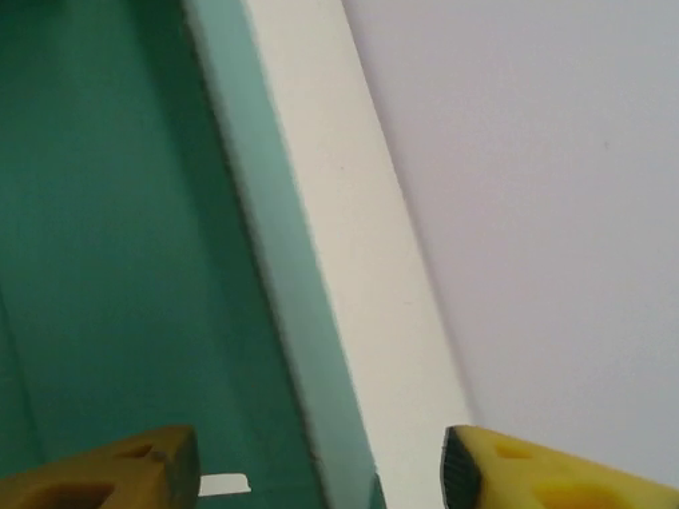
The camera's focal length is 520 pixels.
[request] What's the camera's distance to point column 504, row 115? Answer in a sentence.
[reply] That's 0.439 m.
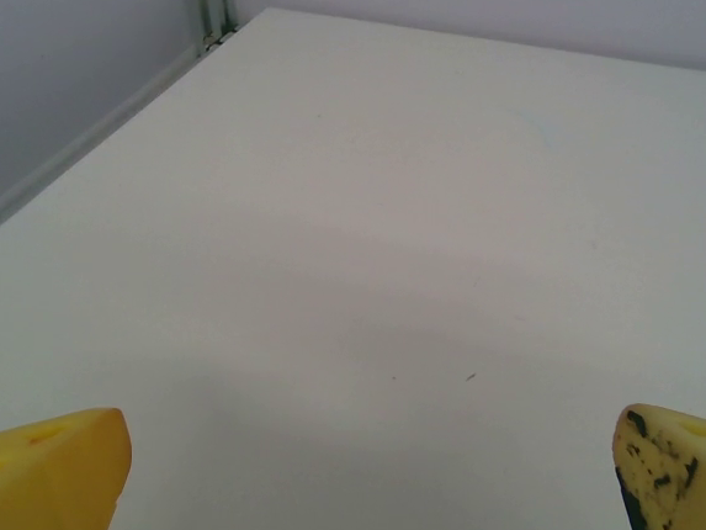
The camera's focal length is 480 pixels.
[request] What's the camera's distance to point column 164, row 133? Answer in a sentence.
[reply] That's 0.301 m.
